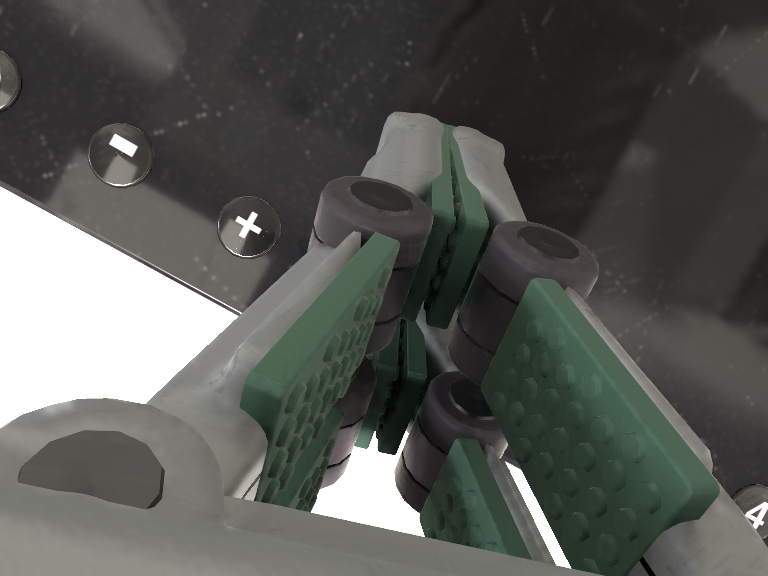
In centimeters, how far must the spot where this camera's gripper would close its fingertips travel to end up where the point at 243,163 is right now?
7.3

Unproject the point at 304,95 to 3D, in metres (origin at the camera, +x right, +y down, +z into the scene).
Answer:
(-0.023, -0.055, 0.179)

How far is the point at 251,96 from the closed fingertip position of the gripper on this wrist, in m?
0.08

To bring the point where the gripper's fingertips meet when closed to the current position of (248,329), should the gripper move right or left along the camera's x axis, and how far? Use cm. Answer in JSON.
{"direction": "left", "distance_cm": 1.9}

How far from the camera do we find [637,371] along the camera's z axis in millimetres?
68

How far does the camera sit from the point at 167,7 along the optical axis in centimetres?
17.4

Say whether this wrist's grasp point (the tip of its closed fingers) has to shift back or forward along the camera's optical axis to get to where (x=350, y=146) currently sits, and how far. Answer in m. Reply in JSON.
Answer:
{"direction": "forward", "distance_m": 0.052}

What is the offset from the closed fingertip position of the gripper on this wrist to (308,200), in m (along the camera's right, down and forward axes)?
(-0.027, -0.020, 0.051)

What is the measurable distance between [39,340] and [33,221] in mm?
34

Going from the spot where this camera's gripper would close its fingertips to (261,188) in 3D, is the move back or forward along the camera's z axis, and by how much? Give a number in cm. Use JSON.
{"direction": "forward", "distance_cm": 5.0}

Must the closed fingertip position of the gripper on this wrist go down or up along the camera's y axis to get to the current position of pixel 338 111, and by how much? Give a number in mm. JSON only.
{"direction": "up", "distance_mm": 45}

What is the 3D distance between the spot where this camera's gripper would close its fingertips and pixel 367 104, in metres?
0.07

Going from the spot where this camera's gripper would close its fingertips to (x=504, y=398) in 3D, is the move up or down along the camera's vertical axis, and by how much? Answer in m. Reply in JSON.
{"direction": "down", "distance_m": 0.020}

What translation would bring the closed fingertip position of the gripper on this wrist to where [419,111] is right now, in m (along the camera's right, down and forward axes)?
(0.005, -0.046, 0.053)

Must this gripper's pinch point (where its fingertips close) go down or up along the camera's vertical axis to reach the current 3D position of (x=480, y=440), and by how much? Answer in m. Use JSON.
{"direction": "down", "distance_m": 0.029}

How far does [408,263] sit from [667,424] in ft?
0.12

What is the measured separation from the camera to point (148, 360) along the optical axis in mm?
184

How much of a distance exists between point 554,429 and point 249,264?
0.12 m

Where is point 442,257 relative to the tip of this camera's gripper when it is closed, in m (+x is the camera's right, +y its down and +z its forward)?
(0.003, 0.001, -0.031)

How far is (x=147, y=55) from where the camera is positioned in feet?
0.57
